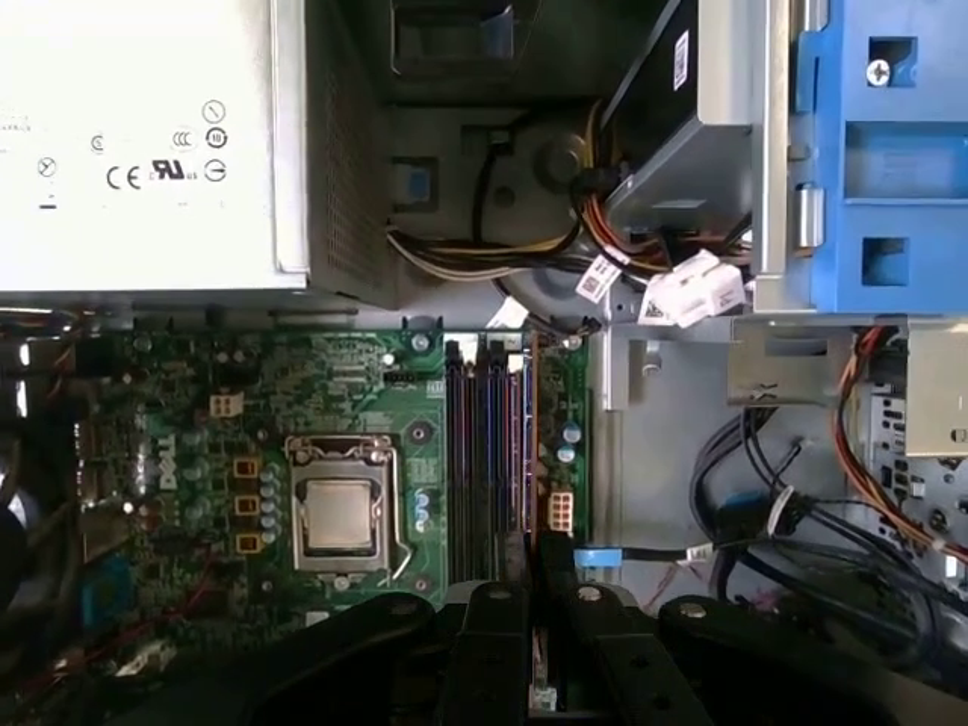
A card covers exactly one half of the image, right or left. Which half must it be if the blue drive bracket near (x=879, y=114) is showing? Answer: left
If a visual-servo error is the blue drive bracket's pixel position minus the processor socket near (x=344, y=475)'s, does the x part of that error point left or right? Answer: right
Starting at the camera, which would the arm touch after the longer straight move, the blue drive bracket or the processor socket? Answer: the processor socket
